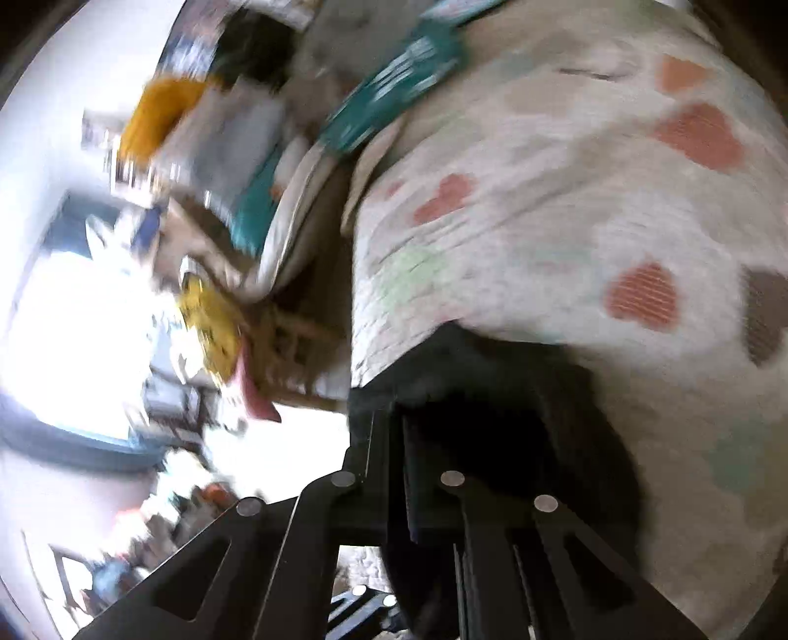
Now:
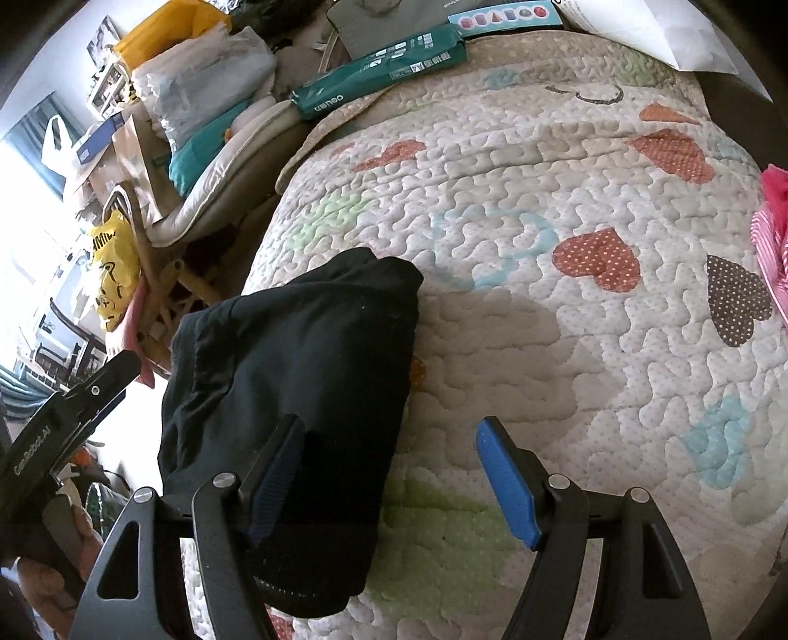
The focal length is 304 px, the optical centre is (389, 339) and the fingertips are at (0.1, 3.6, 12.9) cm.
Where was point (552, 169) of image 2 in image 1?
[593, 190]
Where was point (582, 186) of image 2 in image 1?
[624, 207]
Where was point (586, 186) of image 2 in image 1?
[628, 206]
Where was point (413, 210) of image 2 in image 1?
[484, 263]
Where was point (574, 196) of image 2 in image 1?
[619, 221]
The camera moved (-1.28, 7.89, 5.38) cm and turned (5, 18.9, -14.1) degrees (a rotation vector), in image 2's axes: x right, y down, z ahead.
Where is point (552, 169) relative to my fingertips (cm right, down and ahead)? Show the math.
Match in image 1: (593, 190)
Lens distortion: too large to triangulate
Depth ≈ 21.3 cm
Right of the camera ≈ 14.8 cm
Down from the camera ≈ -15.4 cm
Offset = (right, down, depth) - fingertips = (14.8, -15.4, 21.3) - (0.1, 3.6, 12.9) = (14.7, -19.0, 8.4) cm
Between the fingers? no
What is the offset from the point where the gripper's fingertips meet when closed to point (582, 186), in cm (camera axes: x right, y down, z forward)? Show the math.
Match in image 1: (624, 207)
Lens distortion: too large to triangulate
Depth ≈ 19.3 cm
Right of the camera ≈ 16.2 cm
Down from the camera ≈ -12.9 cm
Offset = (right, down, depth) - fingertips = (16.2, -12.9, 19.3) - (0.1, 3.6, 12.9) = (16.1, -16.5, 6.4) cm
Between the fingers? no
